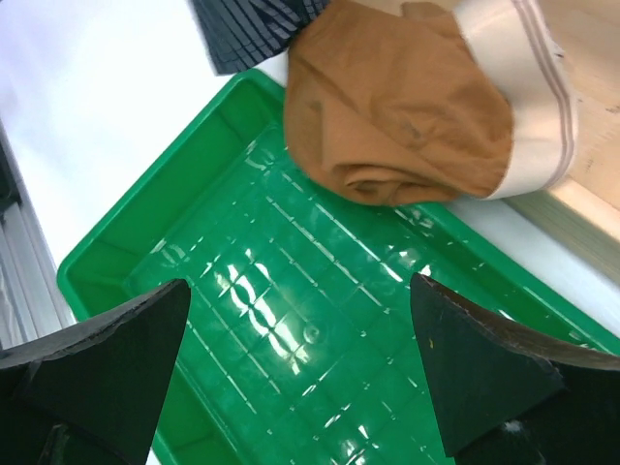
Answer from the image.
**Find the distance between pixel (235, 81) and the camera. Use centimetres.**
The camera is separated from pixel (235, 81) by 31.5 centimetres.

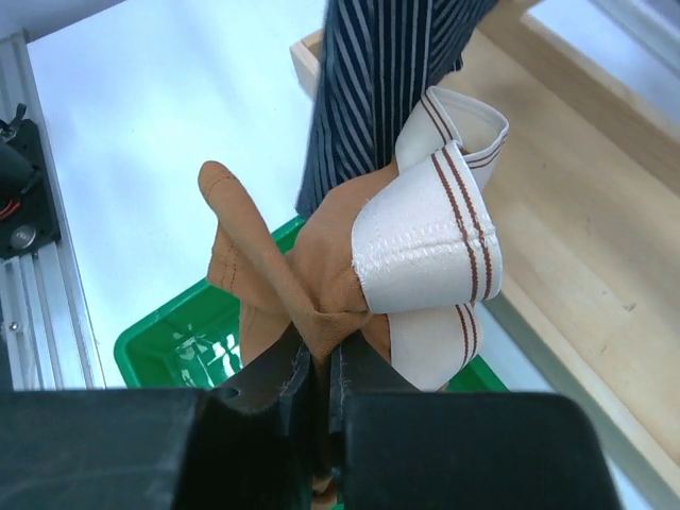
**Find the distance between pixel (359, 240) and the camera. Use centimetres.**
The camera is separated from pixel (359, 240) by 11.7 centimetres.

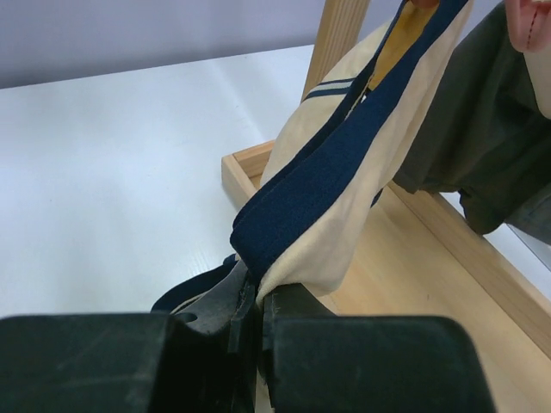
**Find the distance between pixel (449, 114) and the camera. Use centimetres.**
The camera is separated from pixel (449, 114) by 32.2 centimetres.

